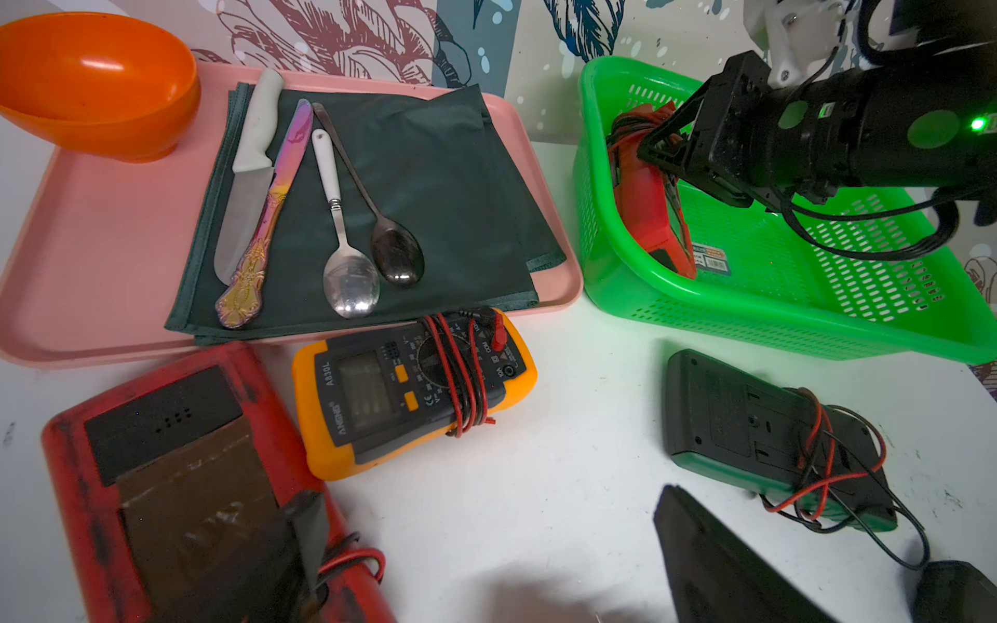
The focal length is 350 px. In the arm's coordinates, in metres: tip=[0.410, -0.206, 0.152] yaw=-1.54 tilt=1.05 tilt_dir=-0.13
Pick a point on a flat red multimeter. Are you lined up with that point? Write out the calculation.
Flat red multimeter: pixel (163, 457)
Spot straight below the gripper: (431, 523)
Gap right in the picture ≈ -0.129 m
Gap up in the picture ≈ 0.023 m
Picture right, in the arm's axes = (cos(yaw), sin(yaw)) = (cos(-1.54), sin(-1.54)) = (0.031, -1.000)
Picture up, in the arm's axes = (-sin(yaw), cos(yaw)) = (1.000, 0.031)
Move = gap right × picture right + gap up × picture up = -0.129 × (0.031, -1.000) + 0.023 × (1.000, 0.031) = (0.019, 0.130) m
New position = tip + move = (0.410, -0.206) + (0.019, 0.130) = (0.429, -0.076) m
Length of the move = √(0.019² + 0.130²) = 0.131 m
Lined up (within 0.02 m)? 0.131 ≥ 0.02, so no
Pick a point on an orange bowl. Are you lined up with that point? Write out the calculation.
Orange bowl: pixel (97, 82)
Spot straight below the gripper: (431, 523)
Gap right in the picture ≈ -0.272 m
Gap up in the picture ≈ 0.261 m
Picture right, in the arm's axes = (cos(yaw), sin(yaw)) = (cos(-1.54), sin(-1.54)) = (0.031, -1.000)
Picture up, in the arm's axes = (-sin(yaw), cos(yaw)) = (1.000, 0.031)
Move = gap right × picture right + gap up × picture up = -0.272 × (0.031, -1.000) + 0.261 × (1.000, 0.031) = (0.253, 0.280) m
New position = tip + move = (0.410, -0.206) + (0.253, 0.280) = (0.663, 0.074) m
Length of the move = √(0.253² + 0.280²) = 0.377 m
Lined up (within 0.02 m)? 0.377 ≥ 0.02, so no
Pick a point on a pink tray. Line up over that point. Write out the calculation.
Pink tray: pixel (108, 228)
Spot straight below the gripper: (431, 523)
Gap right in the picture ≈ -0.235 m
Gap up in the picture ≈ 0.162 m
Picture right, in the arm's axes = (cos(yaw), sin(yaw)) = (cos(-1.54), sin(-1.54)) = (0.031, -1.000)
Picture up, in the arm's axes = (-sin(yaw), cos(yaw)) = (1.000, 0.031)
Move = gap right × picture right + gap up × picture up = -0.235 × (0.031, -1.000) + 0.162 × (1.000, 0.031) = (0.155, 0.240) m
New position = tip + move = (0.410, -0.206) + (0.155, 0.240) = (0.565, 0.034) m
Length of the move = √(0.155² + 0.240²) = 0.286 m
Lined up to begin with (within 0.02 m)? 0.286 ≥ 0.02, so no
